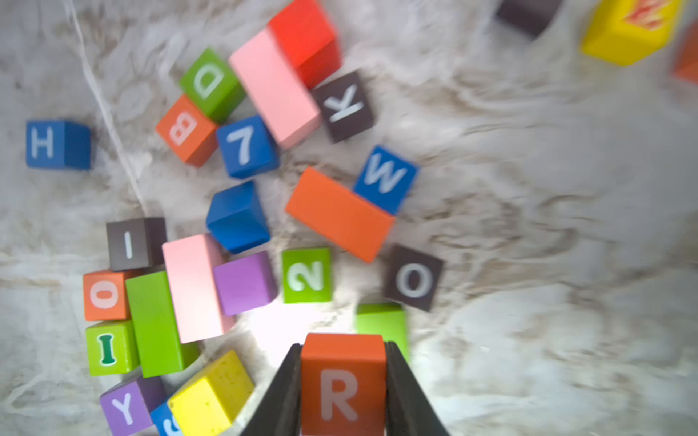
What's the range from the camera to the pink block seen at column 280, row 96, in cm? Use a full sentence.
Seen from the camera, the pink block seen at column 280, row 96 lies at a depth of 14.6 cm.

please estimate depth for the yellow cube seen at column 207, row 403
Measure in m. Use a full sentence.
From the lens, the yellow cube seen at column 207, row 403 is about 0.135 m away.

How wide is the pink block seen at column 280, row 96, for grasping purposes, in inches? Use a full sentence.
The width across the pink block seen at column 280, row 96 works out to 1.2 in.

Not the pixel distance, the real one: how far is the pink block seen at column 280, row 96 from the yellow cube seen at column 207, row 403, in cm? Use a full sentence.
From the pink block seen at column 280, row 96 to the yellow cube seen at column 207, row 403 it is 16.7 cm.

